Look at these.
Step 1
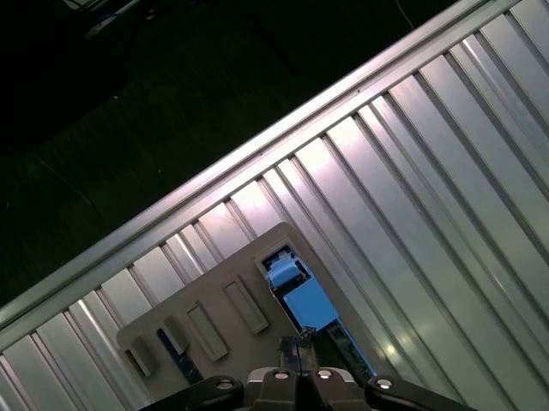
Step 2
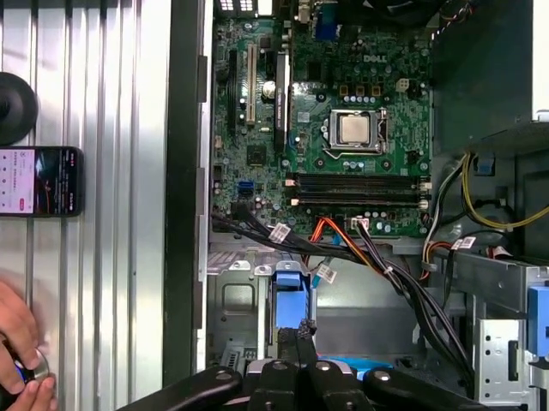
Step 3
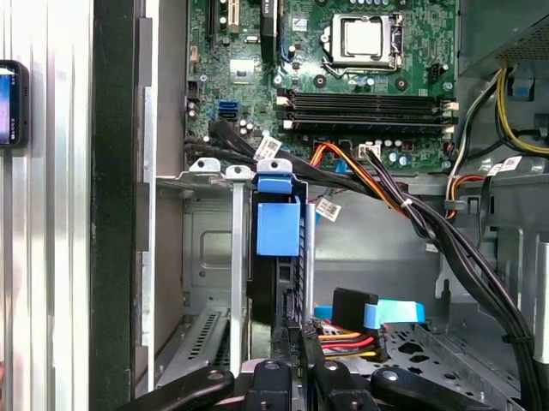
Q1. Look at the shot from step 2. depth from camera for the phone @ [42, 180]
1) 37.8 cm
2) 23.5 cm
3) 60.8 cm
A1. 1

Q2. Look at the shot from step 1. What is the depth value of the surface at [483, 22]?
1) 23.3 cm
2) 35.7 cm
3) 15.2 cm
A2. 2

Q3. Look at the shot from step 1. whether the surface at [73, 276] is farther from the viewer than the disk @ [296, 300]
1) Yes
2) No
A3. 1

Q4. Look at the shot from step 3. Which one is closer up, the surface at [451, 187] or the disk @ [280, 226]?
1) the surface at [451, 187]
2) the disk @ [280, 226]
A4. 2

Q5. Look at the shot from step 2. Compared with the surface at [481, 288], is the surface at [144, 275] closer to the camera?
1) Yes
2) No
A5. 2

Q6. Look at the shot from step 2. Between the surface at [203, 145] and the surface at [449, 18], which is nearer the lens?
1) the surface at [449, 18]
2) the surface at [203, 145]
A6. 2

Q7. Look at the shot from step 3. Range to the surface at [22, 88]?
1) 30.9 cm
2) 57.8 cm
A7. 1

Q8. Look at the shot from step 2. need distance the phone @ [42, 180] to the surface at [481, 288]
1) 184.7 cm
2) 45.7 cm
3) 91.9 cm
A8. 2

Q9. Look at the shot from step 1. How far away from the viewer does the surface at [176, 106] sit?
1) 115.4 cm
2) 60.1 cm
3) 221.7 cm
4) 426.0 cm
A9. 1

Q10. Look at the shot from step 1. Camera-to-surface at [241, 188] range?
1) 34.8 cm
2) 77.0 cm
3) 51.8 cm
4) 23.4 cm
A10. 1

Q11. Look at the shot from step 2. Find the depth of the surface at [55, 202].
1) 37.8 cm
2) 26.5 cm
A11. 1

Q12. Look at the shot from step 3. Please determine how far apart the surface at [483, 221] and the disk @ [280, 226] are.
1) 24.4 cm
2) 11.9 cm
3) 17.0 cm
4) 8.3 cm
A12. 3

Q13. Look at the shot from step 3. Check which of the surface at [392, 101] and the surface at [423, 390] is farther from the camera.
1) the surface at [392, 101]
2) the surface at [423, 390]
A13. 1

